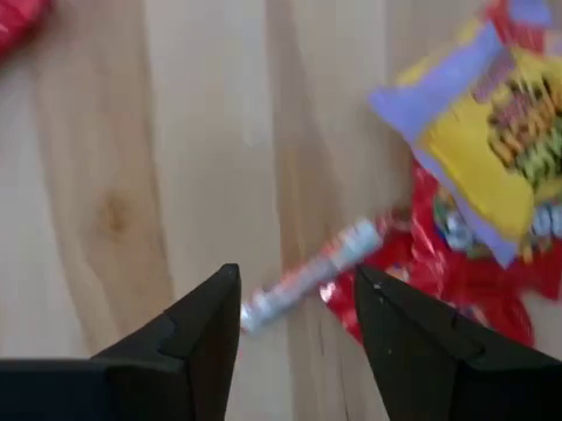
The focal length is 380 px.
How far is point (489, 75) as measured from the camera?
0.137 metres

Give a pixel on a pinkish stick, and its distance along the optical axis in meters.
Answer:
(310, 277), 0.155 meters

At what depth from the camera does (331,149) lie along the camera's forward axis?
14.9cm

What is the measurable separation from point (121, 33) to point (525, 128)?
148 millimetres

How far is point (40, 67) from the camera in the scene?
0.130m

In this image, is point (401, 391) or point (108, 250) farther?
point (108, 250)

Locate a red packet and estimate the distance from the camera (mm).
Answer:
(472,275), 149 mm

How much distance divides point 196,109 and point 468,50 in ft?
0.329

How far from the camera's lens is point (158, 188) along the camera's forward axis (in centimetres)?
14.2

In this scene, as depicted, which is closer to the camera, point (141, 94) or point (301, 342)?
point (141, 94)

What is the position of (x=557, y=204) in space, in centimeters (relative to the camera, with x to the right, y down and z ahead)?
(11.0, -0.3, 15.5)

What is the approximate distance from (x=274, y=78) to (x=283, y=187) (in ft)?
0.135

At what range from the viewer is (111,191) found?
140 millimetres

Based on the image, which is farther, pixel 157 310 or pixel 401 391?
pixel 157 310

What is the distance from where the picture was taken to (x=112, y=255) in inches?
5.63

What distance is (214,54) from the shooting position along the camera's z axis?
0.453ft

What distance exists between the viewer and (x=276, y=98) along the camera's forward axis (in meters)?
0.144

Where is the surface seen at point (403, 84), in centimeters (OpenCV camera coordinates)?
(4.4, -4.6, 14.0)

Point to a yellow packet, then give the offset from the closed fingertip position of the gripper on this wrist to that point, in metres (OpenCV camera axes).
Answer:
(514, 129), offset (0.077, -0.049, 0.028)

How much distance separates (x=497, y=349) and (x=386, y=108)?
99 mm
